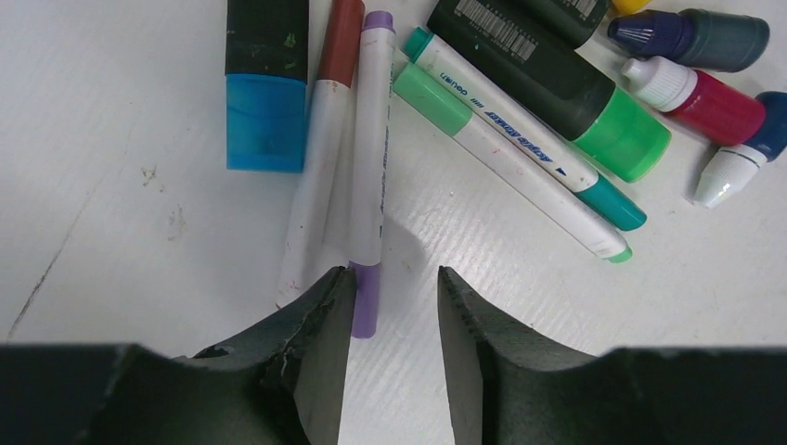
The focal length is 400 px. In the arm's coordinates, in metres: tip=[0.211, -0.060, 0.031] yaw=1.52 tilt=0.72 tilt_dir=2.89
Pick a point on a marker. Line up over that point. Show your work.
Marker: pixel (342, 34)
Spot straight below the gripper: (389, 266)
Error right in the image ≈ -0.018 m
Error up in the image ≈ 0.084 m
Image right, in the arm's axes = (cos(yaw), sin(yaw)) = (cos(1.52), sin(1.52)) = (0.051, 0.999)
Image up, in the arm's axes = (-sin(yaw), cos(yaw)) = (-0.999, 0.051)
Move = error right · image right + error up · image up = -0.018 · (0.051, 0.999) + 0.084 · (-0.999, 0.051) = (-0.085, -0.014) m
Goal = tip + move = (0.211, -0.060) + (-0.085, -0.014) = (0.126, -0.074) m
Length of the move = √((-0.085)² + (-0.014)²) = 0.086 m
Lined up to begin with (within 0.02 m)? 0.086 ≥ 0.02, so no
